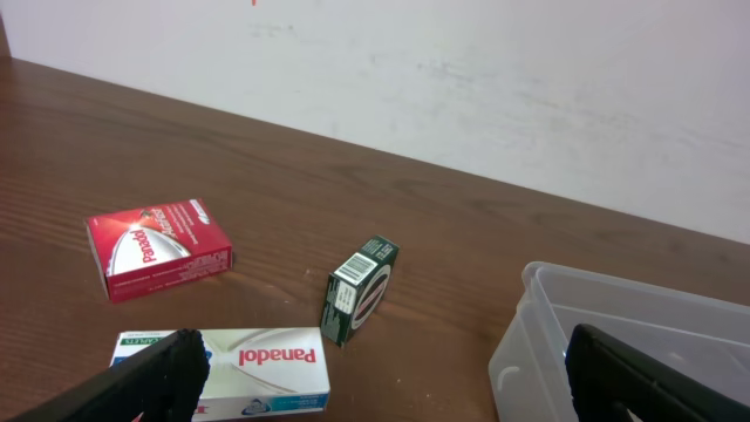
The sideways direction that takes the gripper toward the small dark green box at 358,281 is left.
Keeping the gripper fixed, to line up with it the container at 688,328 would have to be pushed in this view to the left.
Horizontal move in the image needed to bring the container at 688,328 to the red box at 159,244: left.
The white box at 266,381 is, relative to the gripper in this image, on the left.
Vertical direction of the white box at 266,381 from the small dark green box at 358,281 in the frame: down
